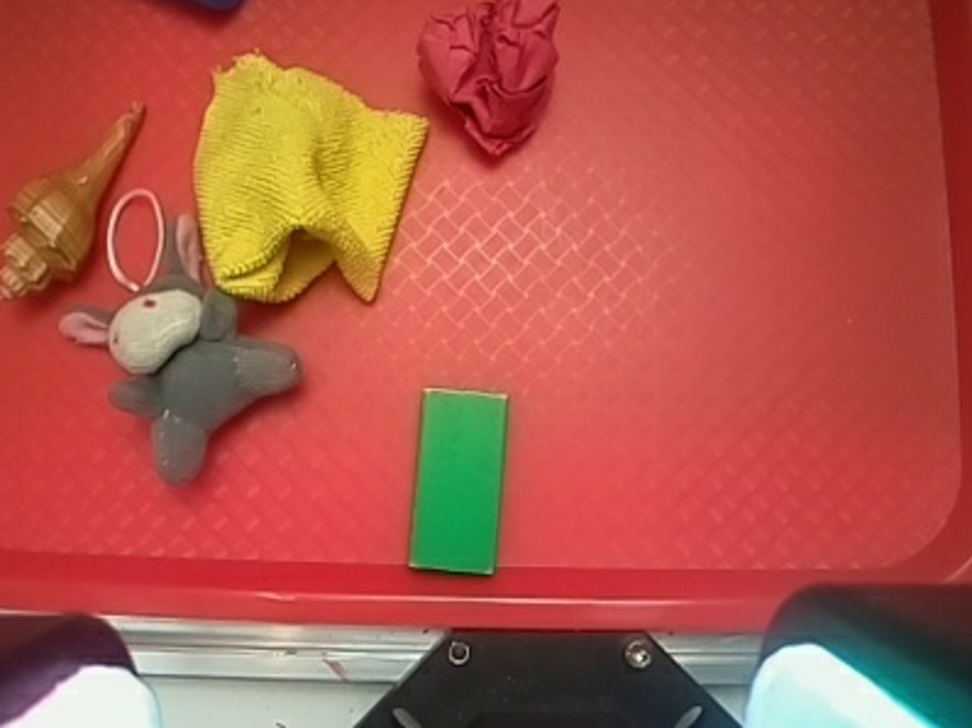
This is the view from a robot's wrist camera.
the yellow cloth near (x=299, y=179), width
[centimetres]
Around 7.5 centimetres, I'd say.
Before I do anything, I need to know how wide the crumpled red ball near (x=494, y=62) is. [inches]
Around 1.7 inches across.
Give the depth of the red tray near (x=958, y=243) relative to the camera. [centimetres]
I'd estimate 28.9 centimetres.
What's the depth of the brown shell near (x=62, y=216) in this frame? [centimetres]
Depth: 28.0 centimetres.
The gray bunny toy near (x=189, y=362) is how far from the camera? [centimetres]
Close to 26.6 centimetres.
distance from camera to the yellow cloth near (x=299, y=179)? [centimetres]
Looks like 25.6 centimetres.
